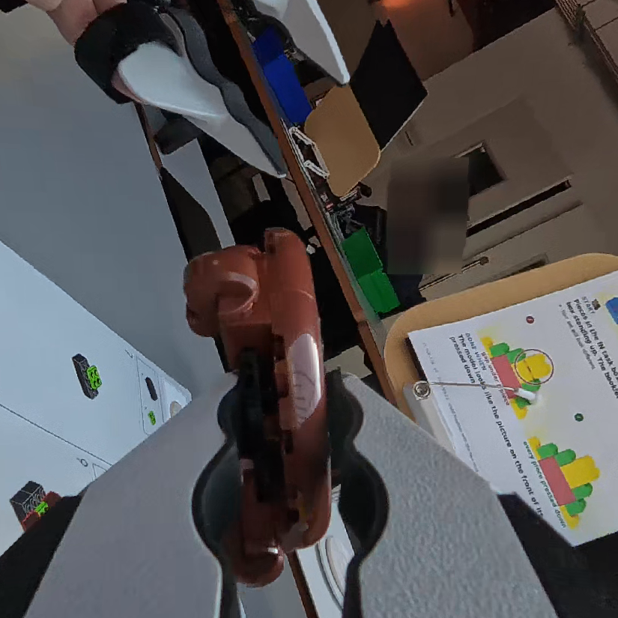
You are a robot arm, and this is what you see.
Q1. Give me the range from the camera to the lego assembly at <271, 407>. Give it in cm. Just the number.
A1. 12.5

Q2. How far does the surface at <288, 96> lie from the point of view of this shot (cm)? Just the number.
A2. 262.7

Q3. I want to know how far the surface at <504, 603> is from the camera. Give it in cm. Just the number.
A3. 7.1

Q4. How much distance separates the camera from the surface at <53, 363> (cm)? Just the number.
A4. 28.0

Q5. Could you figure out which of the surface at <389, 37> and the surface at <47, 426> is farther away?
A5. surface at <389, 37>

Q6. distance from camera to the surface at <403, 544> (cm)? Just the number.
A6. 8.0

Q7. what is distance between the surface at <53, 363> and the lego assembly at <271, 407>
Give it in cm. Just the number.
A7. 19.1

